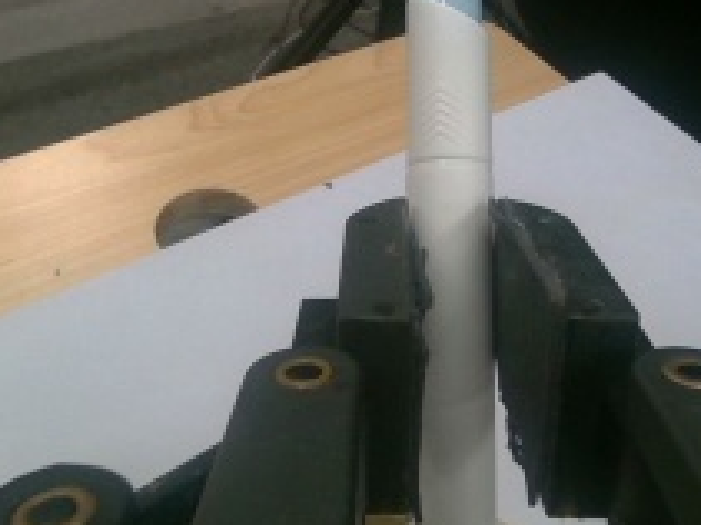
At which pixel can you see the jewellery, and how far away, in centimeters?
This photo doesn't show any jewellery.
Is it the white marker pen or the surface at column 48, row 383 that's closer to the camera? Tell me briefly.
Closer: the white marker pen
